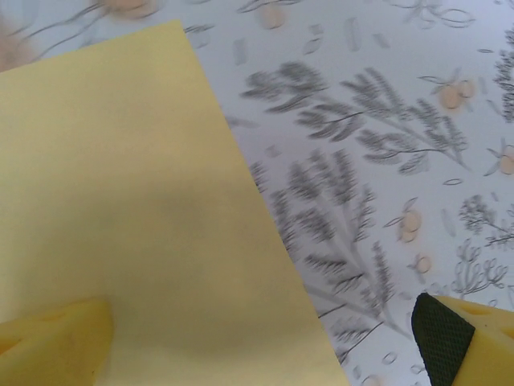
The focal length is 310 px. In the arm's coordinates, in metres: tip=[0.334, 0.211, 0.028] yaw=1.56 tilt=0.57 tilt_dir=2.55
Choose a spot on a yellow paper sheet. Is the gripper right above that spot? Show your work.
Yellow paper sheet: pixel (131, 201)
Spot straight below the gripper: (247, 297)
Offset right in the picture ≈ -0.037 m
Offset up in the picture ≈ 0.034 m
Picture right, in the arm's axes = (cos(yaw), sin(yaw)) = (cos(1.56), sin(1.56)) = (0.011, 1.000)
Picture up, in the arm's axes = (-sin(yaw), cos(yaw)) = (-1.000, 0.011)
Move = offset right × picture right + offset up × picture up = -0.037 × (0.011, 1.000) + 0.034 × (-1.000, 0.011) = (-0.034, -0.037) m
Goal = tip + move = (0.334, 0.211) + (-0.034, -0.037) = (0.300, 0.174) m
Length of the move = √((-0.034)² + (-0.037)²) = 0.050 m
Lined up (within 0.02 m)? 0.050 ≥ 0.02, so no
